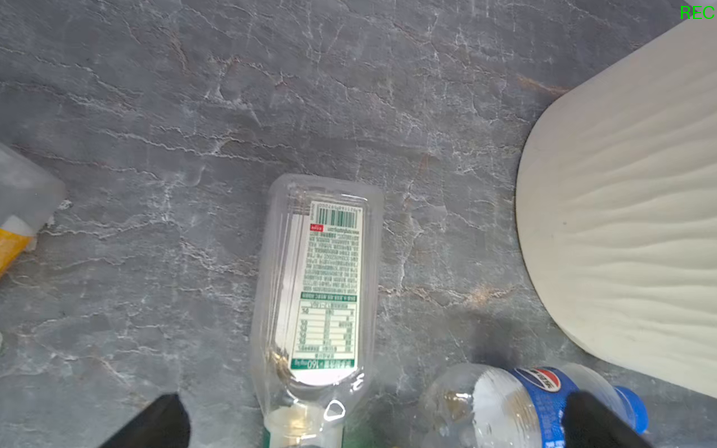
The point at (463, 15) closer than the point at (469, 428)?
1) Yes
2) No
2) No

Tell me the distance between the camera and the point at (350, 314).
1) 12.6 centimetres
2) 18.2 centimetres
2) 18.2 centimetres

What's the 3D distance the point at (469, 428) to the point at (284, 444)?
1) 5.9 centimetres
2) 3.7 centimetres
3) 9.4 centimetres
3) 9.4 centimetres

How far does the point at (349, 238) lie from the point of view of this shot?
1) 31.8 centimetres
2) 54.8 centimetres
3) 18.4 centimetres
3) 18.4 centimetres

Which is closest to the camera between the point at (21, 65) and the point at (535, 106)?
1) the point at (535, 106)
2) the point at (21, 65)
2) the point at (21, 65)

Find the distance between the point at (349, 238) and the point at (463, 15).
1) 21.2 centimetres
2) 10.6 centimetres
1) 21.2 centimetres

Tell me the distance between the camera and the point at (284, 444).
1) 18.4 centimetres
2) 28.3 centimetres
1) 18.4 centimetres

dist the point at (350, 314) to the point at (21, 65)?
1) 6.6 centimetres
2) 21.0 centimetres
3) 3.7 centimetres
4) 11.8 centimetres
2) 21.0 centimetres

